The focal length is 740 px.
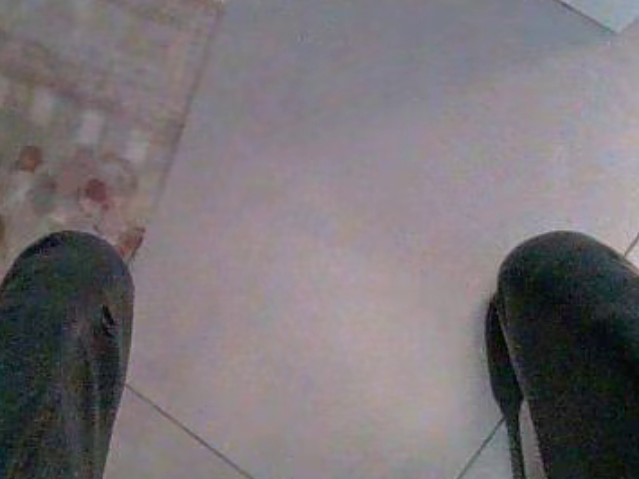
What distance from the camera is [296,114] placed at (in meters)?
0.62

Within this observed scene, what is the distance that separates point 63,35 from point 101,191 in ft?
0.47

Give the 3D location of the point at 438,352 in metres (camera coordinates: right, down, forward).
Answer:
(0.097, 0.093, 0.617)

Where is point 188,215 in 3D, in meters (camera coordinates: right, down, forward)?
(-0.115, -0.021, 0.639)

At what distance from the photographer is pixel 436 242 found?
24.16 inches

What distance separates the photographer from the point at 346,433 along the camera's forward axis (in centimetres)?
63.0

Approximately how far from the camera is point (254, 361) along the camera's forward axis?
638mm

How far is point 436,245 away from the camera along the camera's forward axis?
2.013ft

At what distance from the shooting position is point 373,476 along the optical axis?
0.63 metres

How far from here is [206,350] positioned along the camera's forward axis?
2.109 ft

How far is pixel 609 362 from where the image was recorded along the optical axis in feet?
0.25

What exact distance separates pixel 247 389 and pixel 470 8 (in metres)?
0.37

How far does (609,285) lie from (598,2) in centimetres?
52.6

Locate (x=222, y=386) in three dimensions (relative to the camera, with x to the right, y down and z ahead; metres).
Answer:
(-0.086, 0.128, 0.642)

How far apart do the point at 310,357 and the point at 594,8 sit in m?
0.35

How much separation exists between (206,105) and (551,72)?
283 mm

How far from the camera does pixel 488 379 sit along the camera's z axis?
61.3cm

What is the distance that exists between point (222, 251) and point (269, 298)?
0.06 m
